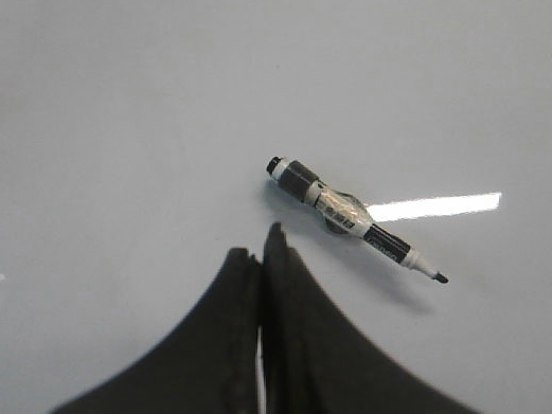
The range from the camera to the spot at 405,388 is 0.070 meters.
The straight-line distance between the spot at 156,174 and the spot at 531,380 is 0.287 meters.
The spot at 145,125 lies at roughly 0.383 meters from the camera.
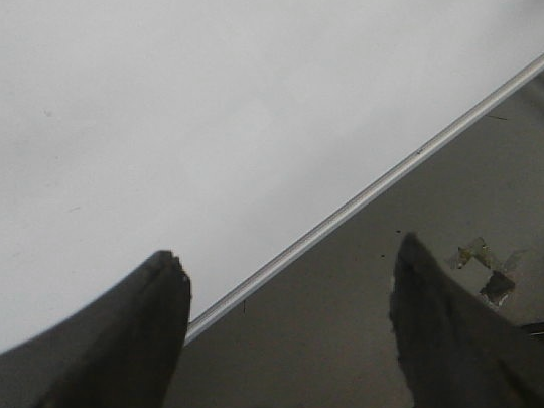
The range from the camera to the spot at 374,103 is 0.412 meters.
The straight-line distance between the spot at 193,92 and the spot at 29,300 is 0.186 meters.
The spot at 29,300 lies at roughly 0.360 meters from the camera.
